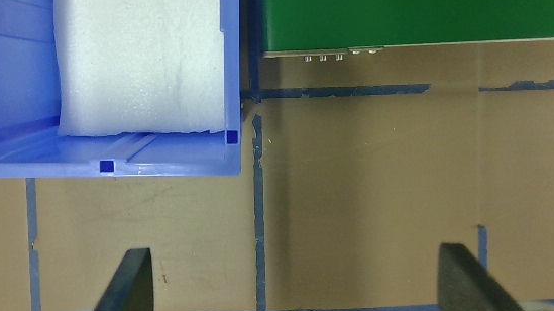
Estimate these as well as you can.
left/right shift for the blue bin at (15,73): Left 216 mm.
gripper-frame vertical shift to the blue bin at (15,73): Up 44 mm.
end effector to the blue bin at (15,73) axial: 238 mm.
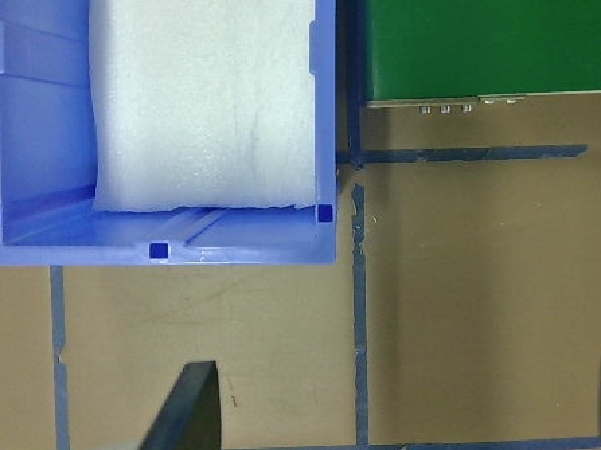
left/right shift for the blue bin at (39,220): Left 214 mm.
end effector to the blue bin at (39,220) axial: 232 mm.
